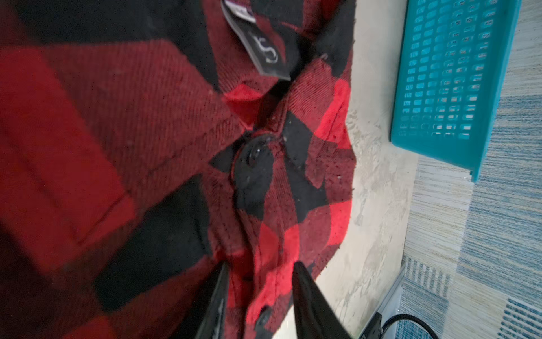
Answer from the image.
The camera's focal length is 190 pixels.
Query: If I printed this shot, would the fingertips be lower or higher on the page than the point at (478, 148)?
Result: lower
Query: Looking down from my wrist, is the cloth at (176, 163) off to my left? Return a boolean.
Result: true
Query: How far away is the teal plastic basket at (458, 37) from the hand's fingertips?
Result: 13.4 in
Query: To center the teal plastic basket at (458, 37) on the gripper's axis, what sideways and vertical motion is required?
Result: 9.7 in to the right, 4.5 in up
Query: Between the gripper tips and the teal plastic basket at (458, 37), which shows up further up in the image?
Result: the teal plastic basket at (458, 37)
